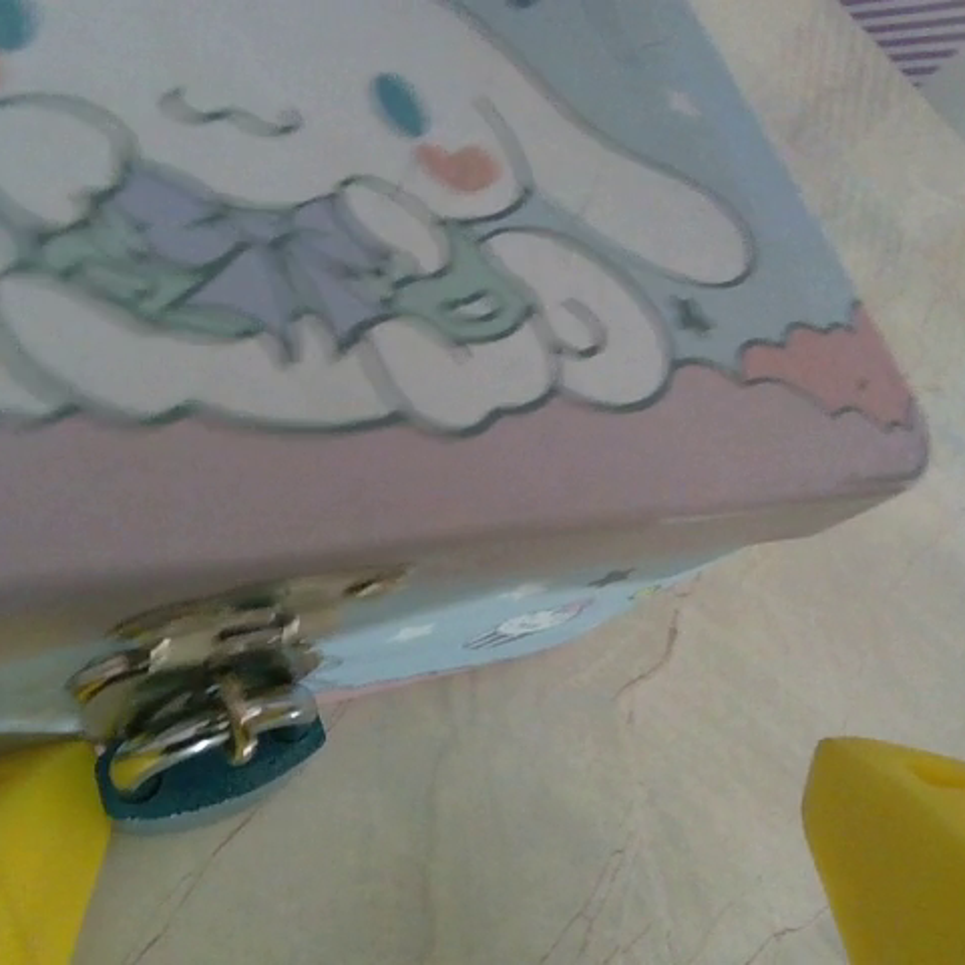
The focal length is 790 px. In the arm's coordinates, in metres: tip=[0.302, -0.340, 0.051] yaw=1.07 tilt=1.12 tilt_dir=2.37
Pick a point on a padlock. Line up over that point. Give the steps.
Padlock: pixel (210, 740)
Where the gripper would land: (353, 829)
Offset right in the image ≈ -0.030 m
Offset up in the image ≈ 0.000 m
Image right, in the arm's axes = (cos(yaw), sin(yaw)) = (cos(1.07), sin(1.07)) = (0.480, 0.877)
Image up, in the arm's axes = (-sin(yaw), cos(yaw)) = (-0.877, 0.480)
Move = offset right * image right + offset up * image up = -0.030 * (0.480, 0.877) + 0.000 * (-0.877, 0.480) = (-0.014, -0.026) m
New position = tip + move = (0.302, -0.340) + (-0.014, -0.026) = (0.288, -0.366) m
Distance to move = sqrt((-0.014)^2 + (-0.026)^2) = 0.030 m
Lined up already (within 0.02 m)? 0.030 >= 0.02, so no
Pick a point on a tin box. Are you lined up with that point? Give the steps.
Tin box: pixel (421, 483)
Where the gripper would land: (353, 829)
Offset right in the image ≈ -0.026 m, after correcting for the viewing angle (in raw pixels, the point is right of the landing spot)
Offset up in the image ≈ 0.008 m
Image right, in the arm's axes = (cos(yaw), sin(yaw)) = (cos(1.07), sin(1.07)) = (0.480, 0.877)
Image up, in the arm's axes = (-sin(yaw), cos(yaw)) = (-0.877, 0.480)
Move = offset right * image right + offset up * image up = -0.026 * (0.480, 0.877) + 0.008 * (-0.877, 0.480) = (-0.019, -0.019) m
New position = tip + move = (0.302, -0.340) + (-0.019, -0.019) = (0.283, -0.359) m
Distance to move = sqrt((-0.019)^2 + (-0.019)^2) = 0.027 m
Lined up (within 0.02 m)? 0.027 >= 0.02, so no
